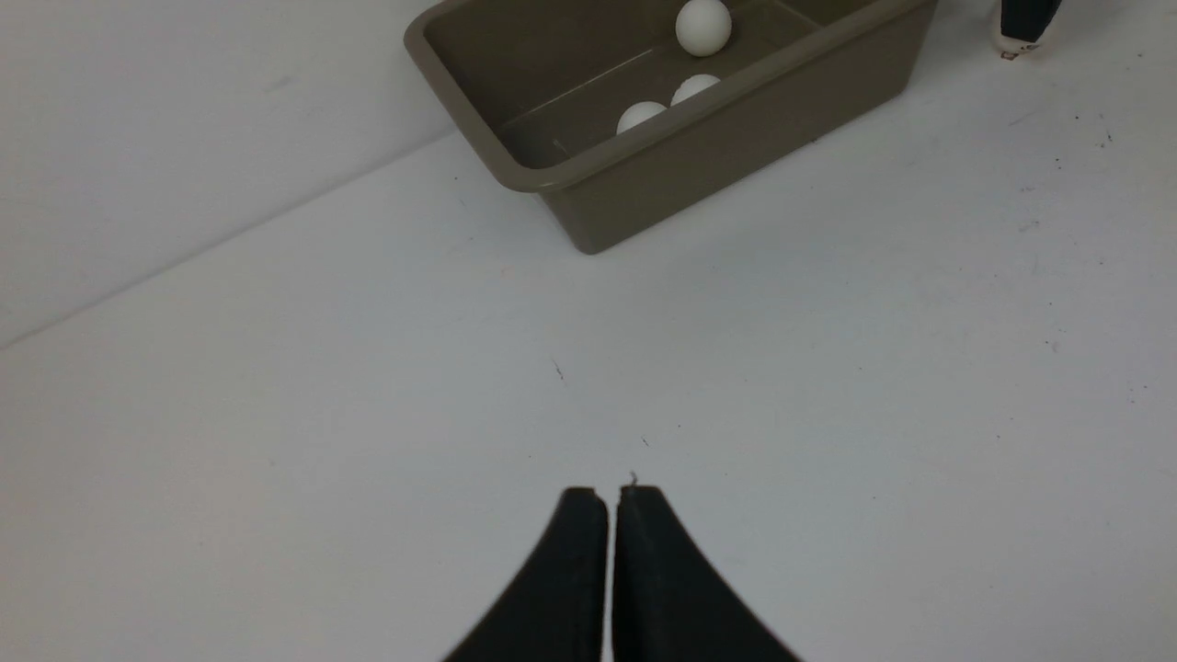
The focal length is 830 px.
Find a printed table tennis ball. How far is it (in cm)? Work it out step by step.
Pixel: (701, 39)
Endpoints: (675, 28), (731, 28)
Apparent span = 731 - 675 = 56 px
Real span ~ 3.9 cm
Distance = focal length * real span / apparent span = 830 * 3.9 / 56 = 57.8 cm
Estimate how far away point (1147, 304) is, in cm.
40.3
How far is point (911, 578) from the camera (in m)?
0.35
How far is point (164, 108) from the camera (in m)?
0.53
